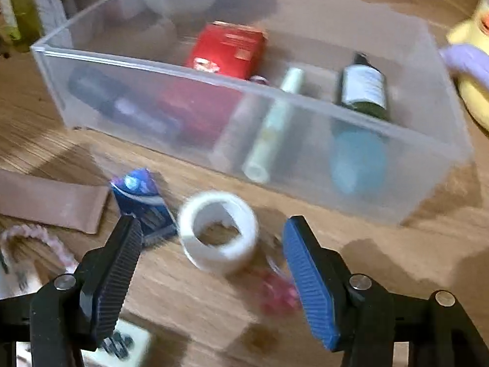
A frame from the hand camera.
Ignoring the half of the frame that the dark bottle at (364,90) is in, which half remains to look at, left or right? left
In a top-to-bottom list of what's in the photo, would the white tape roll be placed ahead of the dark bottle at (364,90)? no
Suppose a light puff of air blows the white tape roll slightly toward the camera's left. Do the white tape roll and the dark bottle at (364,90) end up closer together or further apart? further apart
